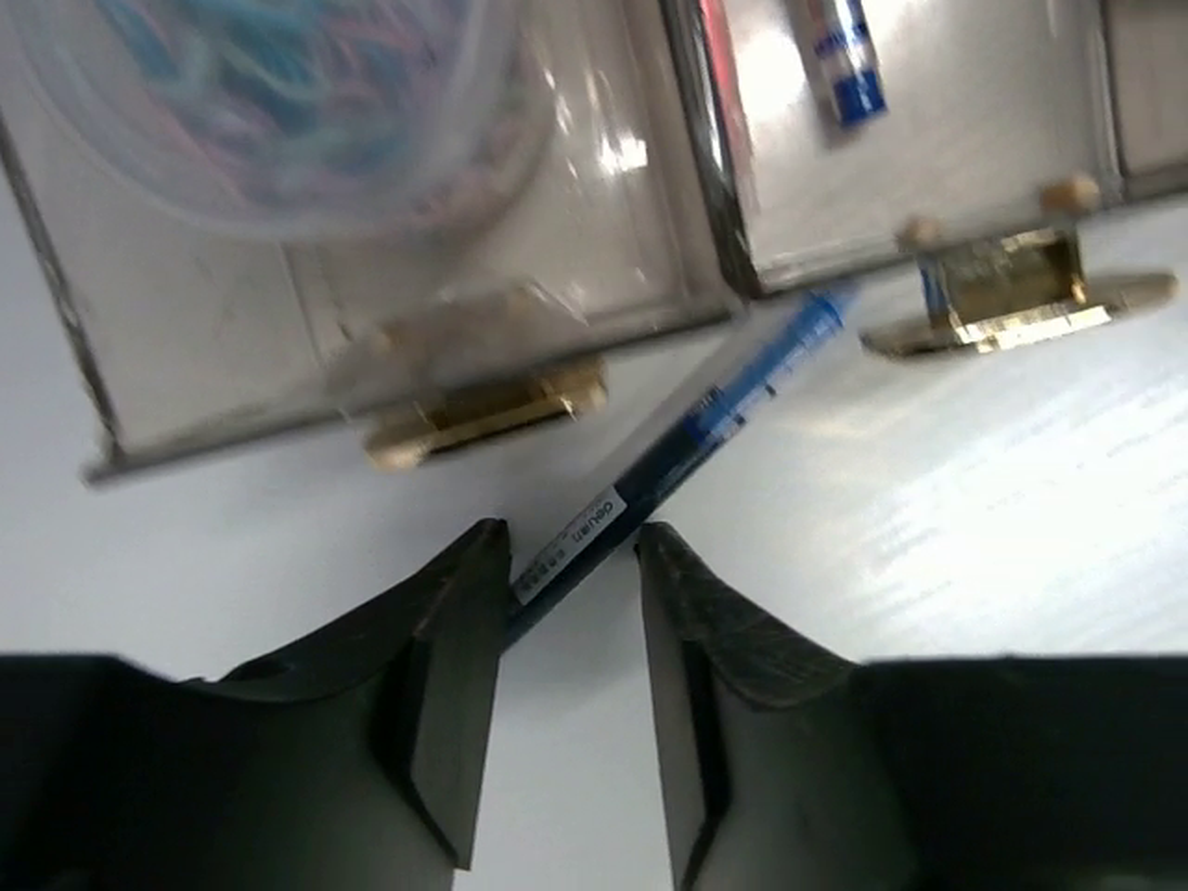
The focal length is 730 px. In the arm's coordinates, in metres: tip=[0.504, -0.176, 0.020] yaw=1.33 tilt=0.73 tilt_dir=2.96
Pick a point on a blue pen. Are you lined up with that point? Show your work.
Blue pen: at (617, 515)
Where the gripper would land if lowered straight down: (570, 535)
Gap right in the image ≈ 0.009 m
Gap up in the image ≈ 0.005 m
Image right, in the arm's axes = (cos(yaw), sin(yaw)) = (cos(1.33), sin(1.33)) = (0.238, 0.971)
Image up, in the arm's axes = (-sin(yaw), cos(yaw)) = (-0.971, 0.238)
Move = gap right × image right + gap up × image up = 0.009 × (0.238, 0.971) + 0.005 × (-0.971, 0.238) = (-0.003, 0.010) m
Goal = tip + move = (0.504, -0.176) + (-0.003, 0.010) = (0.501, -0.166) m
Distance to move = √((-0.003)² + 0.010²) = 0.010 m
Lined up (within 0.02 m)? 0.010 < 0.02, so yes
